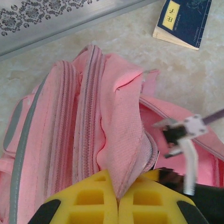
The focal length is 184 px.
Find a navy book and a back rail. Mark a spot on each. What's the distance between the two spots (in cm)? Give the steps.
Navy book: at (183, 19), depth ~ 51.6 cm
Back rail: at (41, 24), depth ~ 49.2 cm
Gap across the image ~ 39.4 cm
Depth gap = 51.6 - 49.2 = 2.4 cm
Total distance = sqrt(gap across the image**2 + depth gap**2) = sqrt(39.4**2 + 2.4**2) = 39.5 cm
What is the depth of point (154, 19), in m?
0.535
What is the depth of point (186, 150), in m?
0.190
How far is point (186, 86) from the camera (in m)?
0.474
